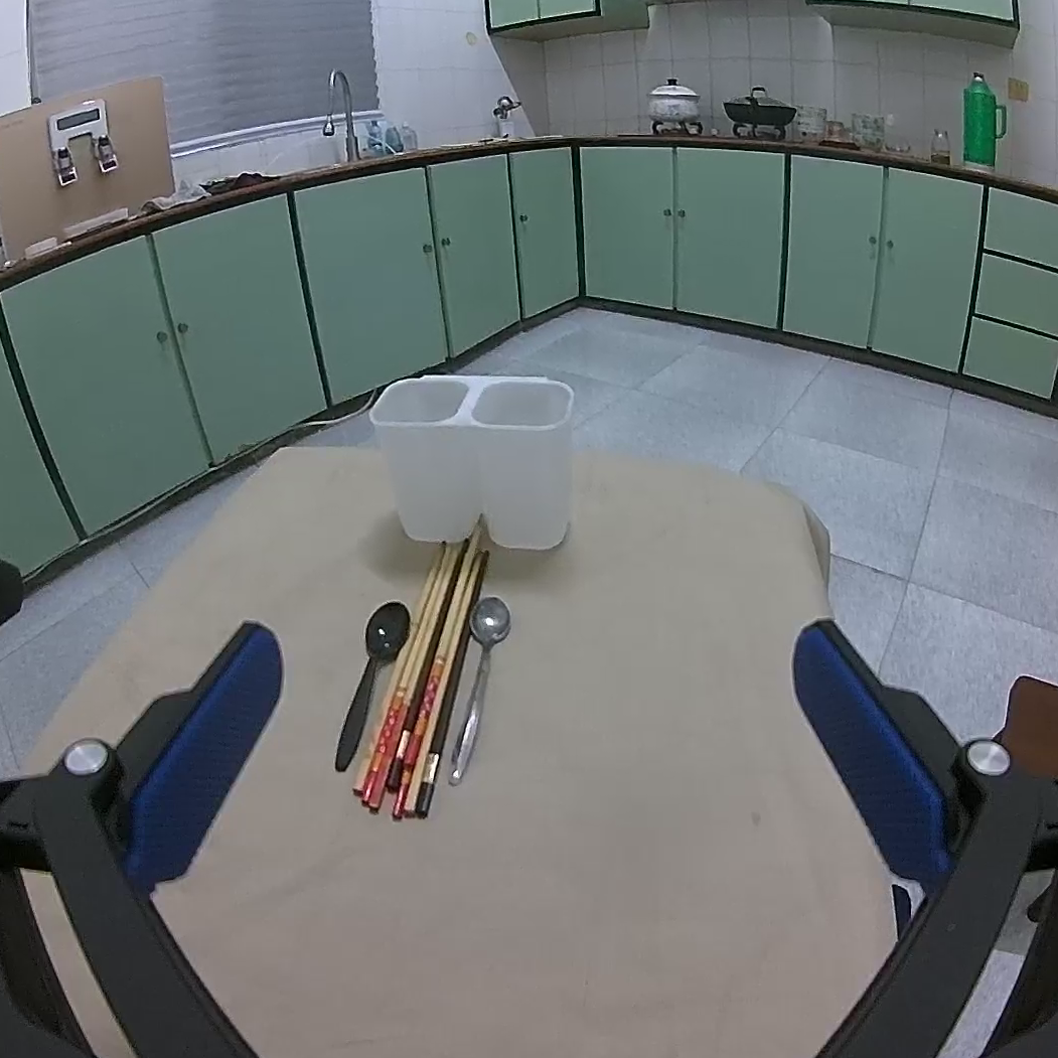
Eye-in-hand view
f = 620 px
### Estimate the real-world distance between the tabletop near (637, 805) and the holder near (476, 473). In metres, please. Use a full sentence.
From the tabletop to the holder it is 0.27 m.

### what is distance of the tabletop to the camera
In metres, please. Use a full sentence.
The tabletop is at a depth of 0.30 m.

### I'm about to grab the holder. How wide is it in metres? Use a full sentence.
Measured across, the holder comes to 0.15 m.

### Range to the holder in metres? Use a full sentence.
The holder appears at a camera distance of 0.48 m.

